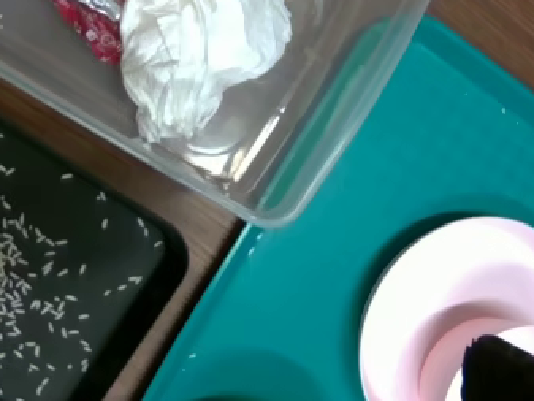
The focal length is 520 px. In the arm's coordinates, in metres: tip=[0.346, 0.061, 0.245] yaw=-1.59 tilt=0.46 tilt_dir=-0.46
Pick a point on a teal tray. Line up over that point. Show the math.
Teal tray: pixel (463, 149)
Going straight down, the gripper lands at: (141, 207)
Gap right in the picture ≈ 0.238 m
Gap up in the picture ≈ 0.042 m
Picture right, in the arm's axes = (cos(yaw), sin(yaw)) = (cos(-1.59), sin(-1.59)) = (-0.019, -1.000)
Picture up, in the arm's axes = (-sin(yaw), cos(yaw)) = (1.000, -0.019)
Move = gap right * picture right + gap up * picture up = 0.238 * (-0.019, -1.000) + 0.042 * (1.000, -0.019) = (0.037, -0.239) m
Goal = tip + move = (0.346, 0.061) + (0.037, -0.239) = (0.383, -0.178) m
Distance to move = sqrt(0.037^2 + (-0.239)^2) = 0.242 m
Lined up to begin with (within 0.02 m)? 0.242 >= 0.02, so no
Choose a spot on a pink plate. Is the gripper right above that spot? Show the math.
Pink plate: pixel (484, 268)
Going straight down, the gripper lands at: (141, 207)
Gap right in the picture ≈ 0.254 m
Gap up in the picture ≈ -0.047 m
Picture right, in the arm's axes = (cos(yaw), sin(yaw)) = (cos(-1.59), sin(-1.59)) = (-0.019, -1.000)
Picture up, in the arm's axes = (-sin(yaw), cos(yaw)) = (1.000, -0.019)
Move = gap right * picture right + gap up * picture up = 0.254 * (-0.019, -1.000) + (-0.047) * (1.000, -0.019) = (-0.052, -0.253) m
Goal = tip + move = (0.346, 0.061) + (-0.052, -0.253) = (0.294, -0.192) m
Distance to move = sqrt((-0.052)^2 + (-0.253)^2) = 0.258 m
Lined up (within 0.02 m)? 0.258 >= 0.02, so no
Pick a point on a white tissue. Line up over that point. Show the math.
White tissue: pixel (206, 30)
Going straight down, the gripper lands at: (141, 207)
Gap right in the picture ≈ 0.034 m
Gap up in the picture ≈ 0.107 m
Picture right, in the arm's axes = (cos(yaw), sin(yaw)) = (cos(-1.59), sin(-1.59)) = (-0.019, -1.000)
Picture up, in the arm's axes = (-sin(yaw), cos(yaw)) = (1.000, -0.019)
Move = gap right * picture right + gap up * picture up = 0.034 * (-0.019, -1.000) + 0.107 * (1.000, -0.019) = (0.106, -0.036) m
Goal = tip + move = (0.346, 0.061) + (0.106, -0.036) = (0.452, 0.025) m
Distance to move = sqrt(0.106^2 + (-0.036)^2) = 0.112 m
Lined up to begin with (within 0.02 m)? 0.112 >= 0.02, so no
